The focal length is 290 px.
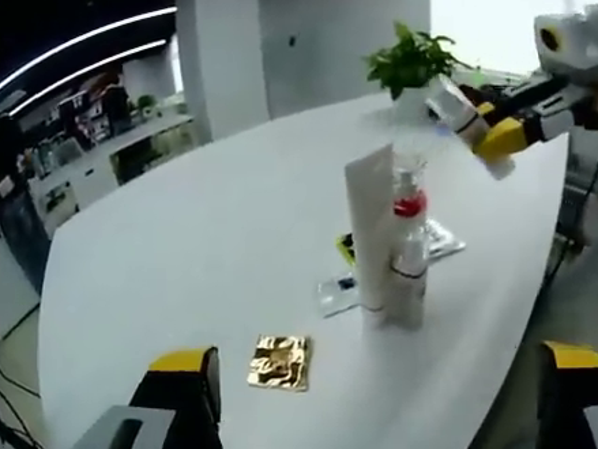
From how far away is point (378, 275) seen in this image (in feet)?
0.81

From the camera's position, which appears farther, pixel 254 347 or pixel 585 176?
pixel 585 176

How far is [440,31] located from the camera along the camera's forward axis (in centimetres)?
168.6

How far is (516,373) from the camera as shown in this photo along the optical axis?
0.633ft

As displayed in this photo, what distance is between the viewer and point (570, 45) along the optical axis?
121 mm

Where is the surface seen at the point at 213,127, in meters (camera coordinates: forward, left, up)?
(2.619, 0.871, 0.921)

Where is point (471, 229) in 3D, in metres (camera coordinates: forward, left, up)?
(0.389, -0.265, -0.007)

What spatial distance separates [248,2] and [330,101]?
1.39 metres

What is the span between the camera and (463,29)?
1546mm

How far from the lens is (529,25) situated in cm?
117.1

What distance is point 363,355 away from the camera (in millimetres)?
264

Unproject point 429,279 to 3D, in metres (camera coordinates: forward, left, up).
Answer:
(0.327, -0.160, -0.070)

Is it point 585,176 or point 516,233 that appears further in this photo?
point 585,176

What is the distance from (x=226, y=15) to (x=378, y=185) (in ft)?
9.23

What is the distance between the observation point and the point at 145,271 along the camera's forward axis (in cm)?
46.2

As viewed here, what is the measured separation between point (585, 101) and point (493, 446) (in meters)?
0.32

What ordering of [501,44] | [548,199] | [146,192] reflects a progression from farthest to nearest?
[501,44], [146,192], [548,199]

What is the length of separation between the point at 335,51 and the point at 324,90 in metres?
0.45

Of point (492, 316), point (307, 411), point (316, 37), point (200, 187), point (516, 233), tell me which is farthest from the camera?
point (316, 37)

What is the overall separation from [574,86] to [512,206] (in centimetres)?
32.5

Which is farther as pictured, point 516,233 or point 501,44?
point 501,44

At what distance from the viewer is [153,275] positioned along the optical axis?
1.473ft

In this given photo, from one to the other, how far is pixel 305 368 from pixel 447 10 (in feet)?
8.05
